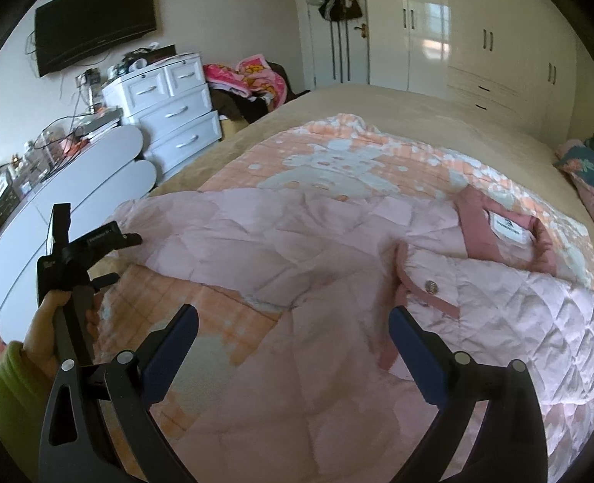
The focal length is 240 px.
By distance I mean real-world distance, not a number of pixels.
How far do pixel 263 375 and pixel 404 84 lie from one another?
2600 mm

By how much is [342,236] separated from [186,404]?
0.876 ft

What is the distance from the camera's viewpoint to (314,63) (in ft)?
8.194

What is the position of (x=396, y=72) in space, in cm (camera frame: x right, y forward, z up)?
(100.2, 175.7, 168.7)

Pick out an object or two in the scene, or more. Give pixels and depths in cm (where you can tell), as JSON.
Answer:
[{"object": "orange-and-white patterned blanket", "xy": [334, 163], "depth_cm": 46.9}, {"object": "green sleeve", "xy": [8, 397]}, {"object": "big pale pink quilted jacket", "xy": [296, 259], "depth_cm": 26.2}, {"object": "tan bedspread", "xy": [373, 101], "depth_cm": 88.2}, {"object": "darker pink collar", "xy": [479, 231], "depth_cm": 27.1}, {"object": "metal snap button", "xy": [431, 286], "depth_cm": 19.8}]

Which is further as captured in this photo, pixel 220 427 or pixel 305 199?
pixel 305 199

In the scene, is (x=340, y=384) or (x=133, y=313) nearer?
(x=340, y=384)

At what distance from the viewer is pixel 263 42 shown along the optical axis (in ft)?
5.839

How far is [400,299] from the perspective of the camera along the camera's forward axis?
0.646 ft

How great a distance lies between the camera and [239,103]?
1286 mm

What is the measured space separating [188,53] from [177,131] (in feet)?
1.631

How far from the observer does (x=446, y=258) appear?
229 mm

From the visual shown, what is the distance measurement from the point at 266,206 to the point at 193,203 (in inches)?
5.10

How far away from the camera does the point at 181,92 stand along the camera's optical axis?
1010 mm

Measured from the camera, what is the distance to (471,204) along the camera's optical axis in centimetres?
30.2

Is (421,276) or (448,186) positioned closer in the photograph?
(421,276)

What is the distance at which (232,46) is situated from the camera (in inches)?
59.14

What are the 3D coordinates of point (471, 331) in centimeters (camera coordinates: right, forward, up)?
(16.7, 16.7, -8.5)
